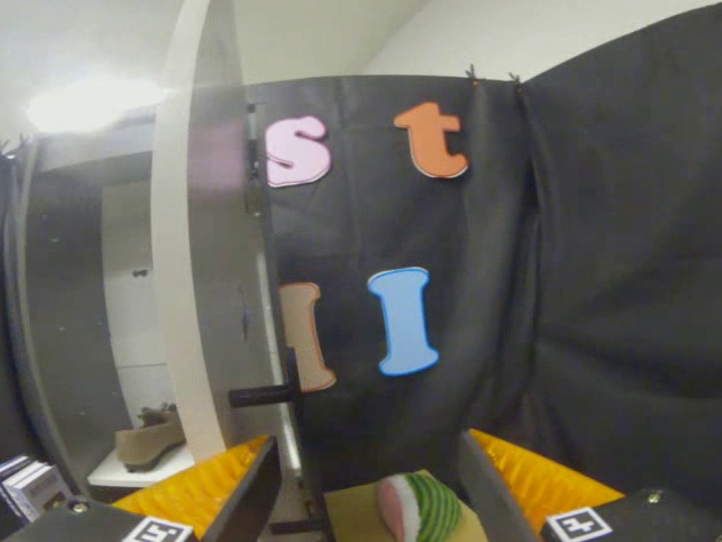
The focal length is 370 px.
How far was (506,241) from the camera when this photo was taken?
929 millimetres

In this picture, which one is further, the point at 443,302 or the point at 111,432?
the point at 443,302

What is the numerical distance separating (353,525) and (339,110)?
124.1cm

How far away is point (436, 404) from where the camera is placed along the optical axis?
3.008 feet

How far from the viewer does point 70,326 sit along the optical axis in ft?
1.69

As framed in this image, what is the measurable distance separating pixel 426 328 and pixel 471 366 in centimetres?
16.5

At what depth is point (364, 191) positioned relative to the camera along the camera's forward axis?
952 mm

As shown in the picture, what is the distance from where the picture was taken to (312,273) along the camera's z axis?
0.93 m

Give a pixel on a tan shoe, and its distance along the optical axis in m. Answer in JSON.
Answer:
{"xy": [150, 438], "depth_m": 0.464}

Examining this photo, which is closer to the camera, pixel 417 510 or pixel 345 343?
pixel 417 510

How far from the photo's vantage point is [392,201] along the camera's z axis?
95.7 centimetres

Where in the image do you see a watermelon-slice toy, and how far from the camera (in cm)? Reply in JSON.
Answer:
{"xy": [418, 512], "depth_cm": 60.9}

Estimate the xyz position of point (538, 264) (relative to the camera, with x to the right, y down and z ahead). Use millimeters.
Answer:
(484, -26, 944)

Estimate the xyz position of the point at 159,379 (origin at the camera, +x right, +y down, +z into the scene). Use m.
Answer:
(-0.442, 0.262, 0.701)

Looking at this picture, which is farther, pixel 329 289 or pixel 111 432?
pixel 329 289

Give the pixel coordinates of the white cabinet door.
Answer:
(205, 246)

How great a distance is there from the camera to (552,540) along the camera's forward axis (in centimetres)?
6.3

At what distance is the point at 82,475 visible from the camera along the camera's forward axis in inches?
14.55

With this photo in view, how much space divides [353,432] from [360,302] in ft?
1.34

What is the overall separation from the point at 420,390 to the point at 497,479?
879 millimetres
